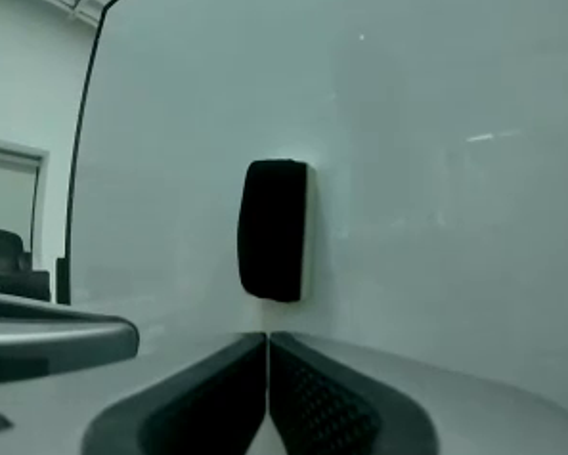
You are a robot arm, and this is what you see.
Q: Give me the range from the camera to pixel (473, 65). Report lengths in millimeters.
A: 175 mm
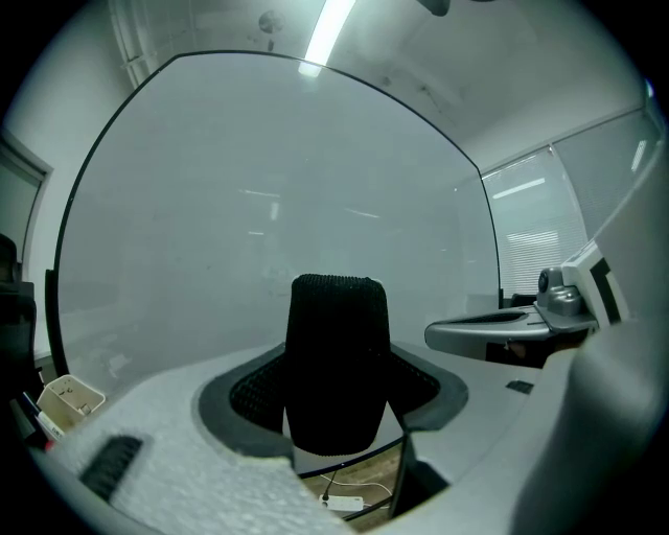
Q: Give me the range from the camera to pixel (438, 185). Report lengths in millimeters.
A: 307 mm
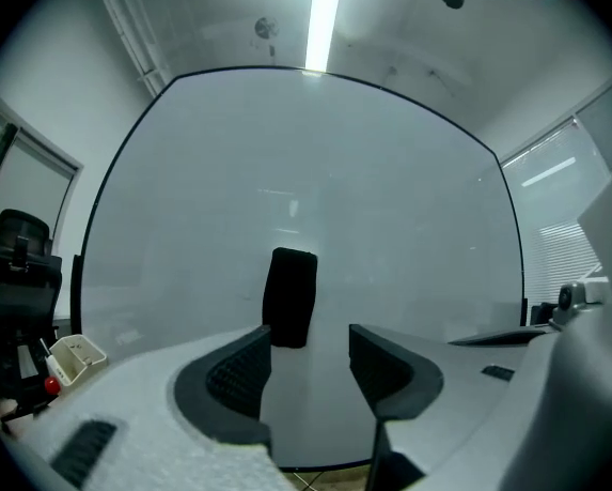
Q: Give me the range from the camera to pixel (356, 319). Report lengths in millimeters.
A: 192 mm
